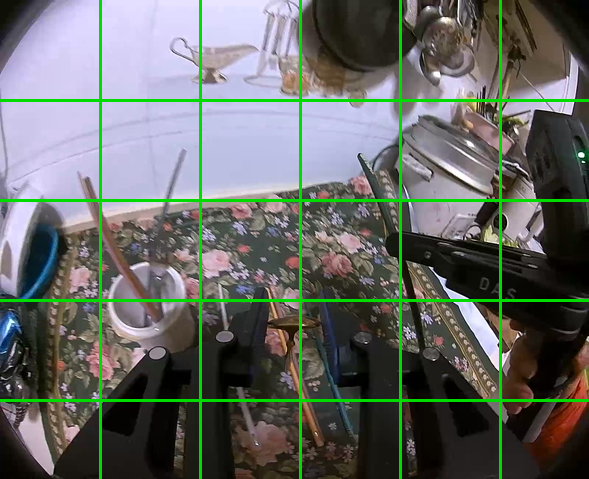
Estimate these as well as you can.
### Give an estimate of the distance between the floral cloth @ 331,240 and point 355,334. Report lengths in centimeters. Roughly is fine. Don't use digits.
Thirty-seven centimetres

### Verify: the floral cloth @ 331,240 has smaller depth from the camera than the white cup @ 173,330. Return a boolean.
False

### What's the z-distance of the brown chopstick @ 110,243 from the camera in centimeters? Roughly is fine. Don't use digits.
Eighteen centimetres

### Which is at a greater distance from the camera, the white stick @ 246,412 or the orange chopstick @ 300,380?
The orange chopstick

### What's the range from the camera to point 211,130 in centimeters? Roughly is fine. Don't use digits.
Thirty-three centimetres

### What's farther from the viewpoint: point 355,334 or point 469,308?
Point 469,308

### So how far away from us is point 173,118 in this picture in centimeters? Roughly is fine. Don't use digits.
Twenty-eight centimetres

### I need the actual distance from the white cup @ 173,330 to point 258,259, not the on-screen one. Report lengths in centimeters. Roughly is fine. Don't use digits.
Twenty centimetres

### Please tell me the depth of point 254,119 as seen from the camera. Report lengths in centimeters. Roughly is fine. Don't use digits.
Thirty-five centimetres

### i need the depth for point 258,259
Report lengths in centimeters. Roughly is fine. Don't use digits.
Thirty-seven centimetres

